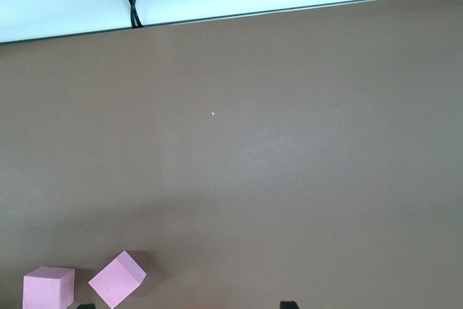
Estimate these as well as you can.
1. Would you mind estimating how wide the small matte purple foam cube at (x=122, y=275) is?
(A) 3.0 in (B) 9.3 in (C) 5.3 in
A
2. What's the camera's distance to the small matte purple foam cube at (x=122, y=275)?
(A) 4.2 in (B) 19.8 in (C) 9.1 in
B
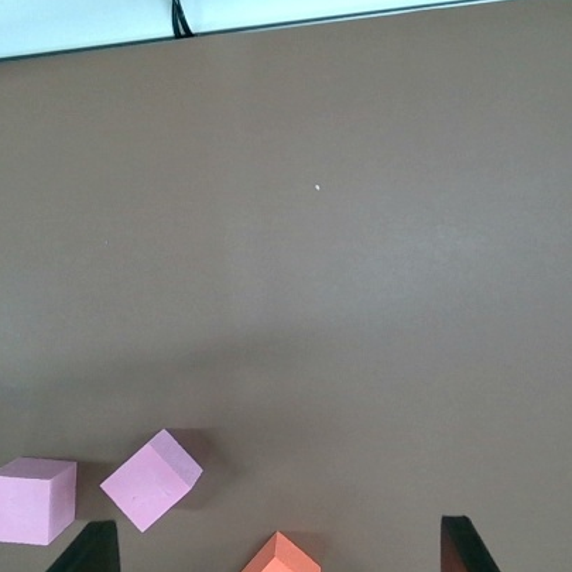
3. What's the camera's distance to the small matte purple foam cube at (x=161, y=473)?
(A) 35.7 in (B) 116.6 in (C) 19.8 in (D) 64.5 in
C
